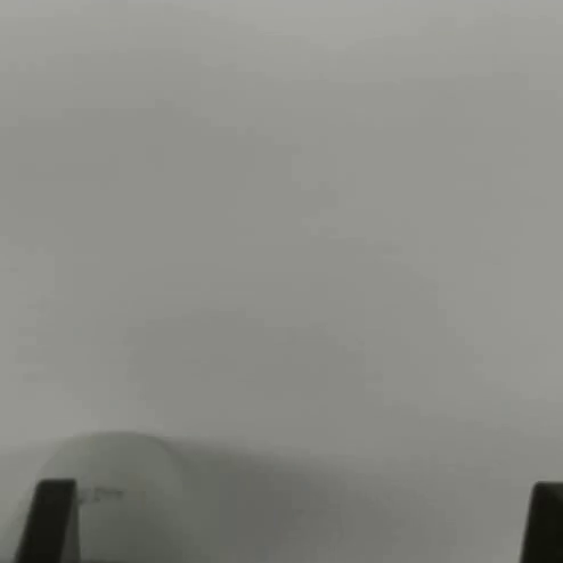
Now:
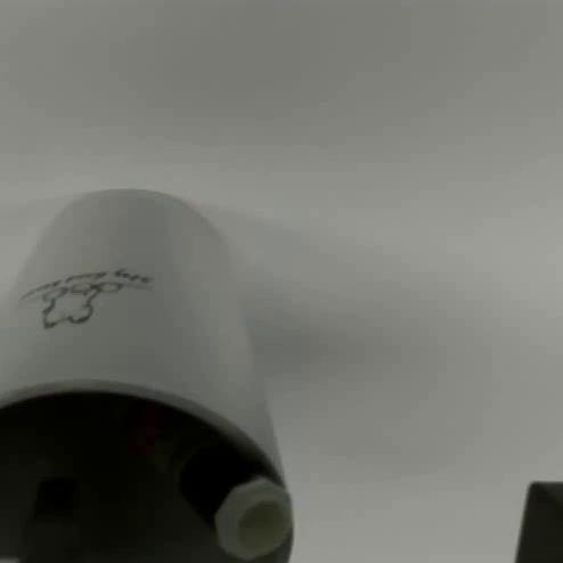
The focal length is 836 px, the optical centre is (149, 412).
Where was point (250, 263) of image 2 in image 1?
[217, 489]
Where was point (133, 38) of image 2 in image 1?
[102, 321]
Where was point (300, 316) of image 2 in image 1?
[267, 531]
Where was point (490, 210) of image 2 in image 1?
[410, 426]
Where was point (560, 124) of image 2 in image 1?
[449, 354]
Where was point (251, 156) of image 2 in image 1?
[205, 401]
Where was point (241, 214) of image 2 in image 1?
[204, 448]
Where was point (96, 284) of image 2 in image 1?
[80, 505]
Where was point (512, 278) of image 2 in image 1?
[443, 481]
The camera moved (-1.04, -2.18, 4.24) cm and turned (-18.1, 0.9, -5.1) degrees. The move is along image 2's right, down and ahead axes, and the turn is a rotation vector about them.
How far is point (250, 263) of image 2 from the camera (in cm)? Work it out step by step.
Same point in image 1: (217, 489)
Lens distortion: small
With the camera's turn undone = (217, 489) rotated by (18.1, -0.9, 5.1) degrees = (210, 227)
Shift in x = 210 - 250 = -40 px
Pixels from centre = 210 - 149 = 61 px
Depth = (focal length · move right - pixels from centre · move ahead) / shift = (836 · (-1.04) - 61 · 4.24) / (-40) = (-869.44 - 258.64) / (-40) = -1128.08 / (-40) = 28.2 cm
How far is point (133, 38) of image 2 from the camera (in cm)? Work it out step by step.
Same point in image 1: (102, 321)
Lens distortion: small
With the camera's turn undone = (102, 321) rotated by (18.1, -0.9, 5.1) degrees = (105, 29)
Shift in x = 105 - 133 = -28 px
Pixels from centre = 105 - 149 = -44 px
Depth = (focal length · move right - pixels from centre · move ahead) / shift = (836 · (-1.04) - (-44) · 4.24) / (-28) = (-869.44 - (-186.56)) / (-28) = -682.88 / (-28) = 24.4 cm
